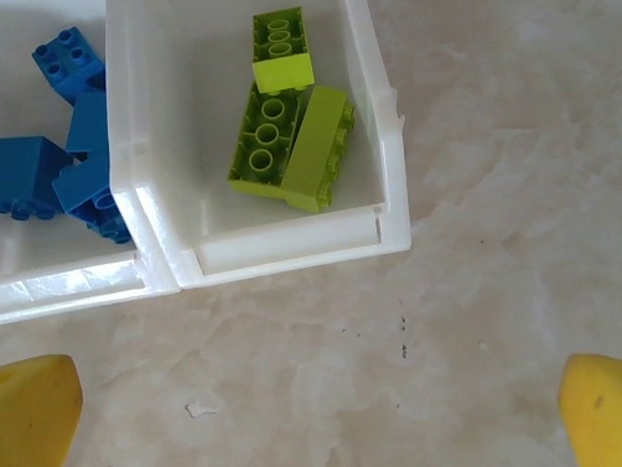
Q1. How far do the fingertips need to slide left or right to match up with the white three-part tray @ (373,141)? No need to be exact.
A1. The lateral shift required before the jaws line up with the white three-part tray is 27 millimeters to the right.

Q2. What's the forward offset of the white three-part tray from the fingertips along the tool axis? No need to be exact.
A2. In the pointing direction, the distance still to close between the jaws and the white three-part tray is 153 millimeters.

